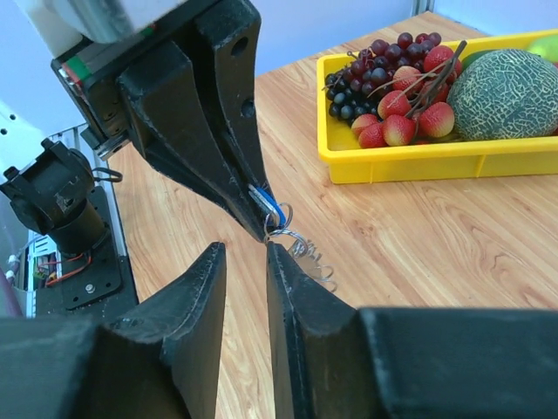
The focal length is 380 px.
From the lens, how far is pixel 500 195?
18.12 inches

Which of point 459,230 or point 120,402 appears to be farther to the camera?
point 459,230

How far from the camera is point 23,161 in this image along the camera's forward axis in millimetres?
356

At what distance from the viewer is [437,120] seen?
0.453 metres

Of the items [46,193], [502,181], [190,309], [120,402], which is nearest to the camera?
[120,402]

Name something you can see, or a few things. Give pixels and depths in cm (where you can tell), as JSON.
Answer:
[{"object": "blue tag", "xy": [271, 207], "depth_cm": 17.8}, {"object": "rings", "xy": [303, 252]}]

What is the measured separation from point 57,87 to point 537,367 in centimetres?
75.6

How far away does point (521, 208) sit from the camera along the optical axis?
445 millimetres

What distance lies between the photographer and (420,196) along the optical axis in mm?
473

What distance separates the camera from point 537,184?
46.6 centimetres

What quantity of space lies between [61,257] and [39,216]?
10.7cm

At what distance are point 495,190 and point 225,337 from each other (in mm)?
358

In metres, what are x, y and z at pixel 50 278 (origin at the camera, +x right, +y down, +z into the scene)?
(-0.290, 0.088, 0.450)

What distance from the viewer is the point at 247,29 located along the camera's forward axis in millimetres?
118

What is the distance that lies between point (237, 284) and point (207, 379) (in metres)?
0.339

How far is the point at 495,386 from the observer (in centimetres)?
3.2

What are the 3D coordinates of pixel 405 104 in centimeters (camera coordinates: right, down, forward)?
(15.7, -13.1, 48.0)

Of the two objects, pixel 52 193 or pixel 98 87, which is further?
pixel 52 193
